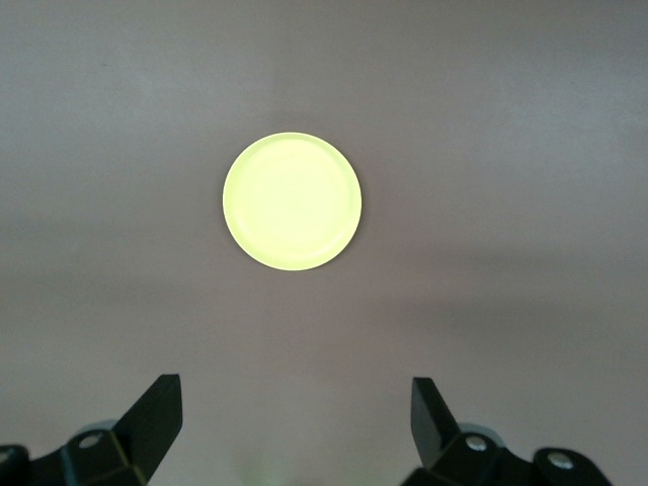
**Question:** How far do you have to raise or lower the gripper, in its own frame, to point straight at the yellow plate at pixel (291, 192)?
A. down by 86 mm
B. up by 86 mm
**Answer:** B

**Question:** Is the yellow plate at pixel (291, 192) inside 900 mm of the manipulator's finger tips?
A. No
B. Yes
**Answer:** B

